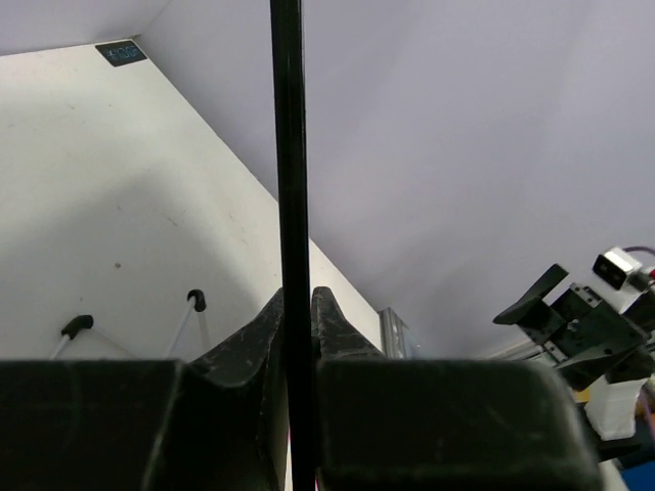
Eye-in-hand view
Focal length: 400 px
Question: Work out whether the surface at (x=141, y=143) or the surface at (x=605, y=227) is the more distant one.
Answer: the surface at (x=605, y=227)

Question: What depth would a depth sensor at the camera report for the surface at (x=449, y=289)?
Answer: 36.2 inches

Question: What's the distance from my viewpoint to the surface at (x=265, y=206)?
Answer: 28.3 inches

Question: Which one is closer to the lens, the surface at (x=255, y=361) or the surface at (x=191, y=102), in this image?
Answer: the surface at (x=255, y=361)

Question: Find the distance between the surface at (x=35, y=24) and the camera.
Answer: 16.1 inches

